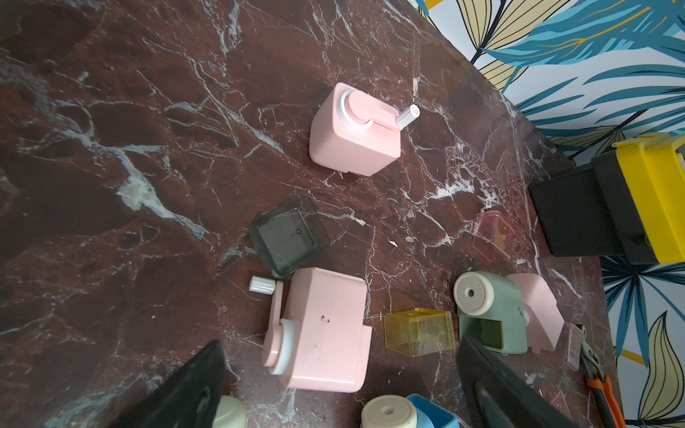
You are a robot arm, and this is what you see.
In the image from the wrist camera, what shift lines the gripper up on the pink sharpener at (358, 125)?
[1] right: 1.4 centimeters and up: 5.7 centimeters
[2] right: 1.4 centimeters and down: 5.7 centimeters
[1]
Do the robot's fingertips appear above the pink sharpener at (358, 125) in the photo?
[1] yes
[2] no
[2]
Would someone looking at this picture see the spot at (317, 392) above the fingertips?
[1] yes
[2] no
[2]
